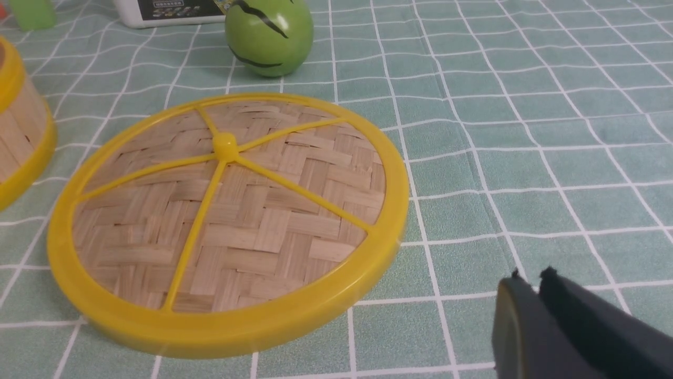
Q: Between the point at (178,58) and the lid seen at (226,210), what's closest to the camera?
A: lid seen at (226,210)
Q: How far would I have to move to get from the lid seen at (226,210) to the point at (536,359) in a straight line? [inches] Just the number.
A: 8.1
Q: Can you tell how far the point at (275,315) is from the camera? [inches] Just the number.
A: 9.0
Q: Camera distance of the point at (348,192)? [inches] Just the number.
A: 11.1
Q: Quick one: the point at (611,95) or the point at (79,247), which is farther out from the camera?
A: point at (611,95)
